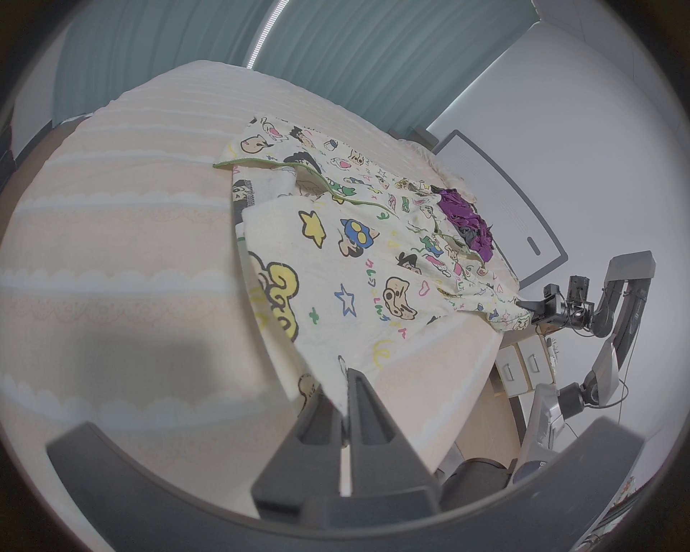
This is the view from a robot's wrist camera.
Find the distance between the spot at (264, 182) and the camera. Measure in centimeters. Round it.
15 cm
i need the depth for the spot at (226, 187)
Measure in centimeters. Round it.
15 cm
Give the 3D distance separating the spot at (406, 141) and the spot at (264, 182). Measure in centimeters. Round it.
169 cm
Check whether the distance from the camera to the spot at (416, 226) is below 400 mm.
yes
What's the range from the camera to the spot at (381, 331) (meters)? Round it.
0.14 m
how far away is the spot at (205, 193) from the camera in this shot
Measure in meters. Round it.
0.13 m
